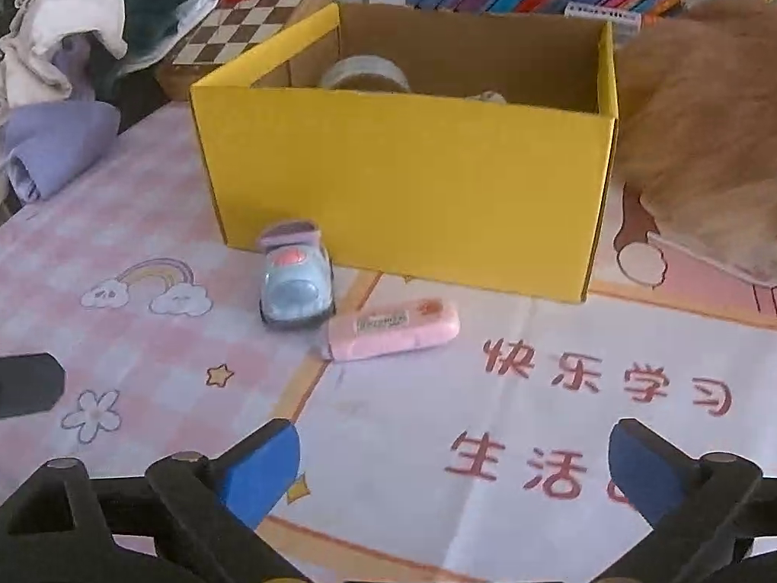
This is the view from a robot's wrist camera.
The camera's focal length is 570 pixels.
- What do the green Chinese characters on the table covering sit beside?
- The characters are not green but reddish, and they sit to the right of the pink object.
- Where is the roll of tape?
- The roll of tape is inside the yellow box.
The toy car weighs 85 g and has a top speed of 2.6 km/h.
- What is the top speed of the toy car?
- 2.6 km/h
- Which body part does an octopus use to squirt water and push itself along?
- An octopus uses its siphon to squirt water and push itself along.
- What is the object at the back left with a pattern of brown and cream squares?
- It looks like a chessboard.
- Can I get the width of the pink eraser-like block at pixel (394,330)? Reply in plain English.
- For the pink eraser-like block at pixel (394,330), the width is 0.026 metres.
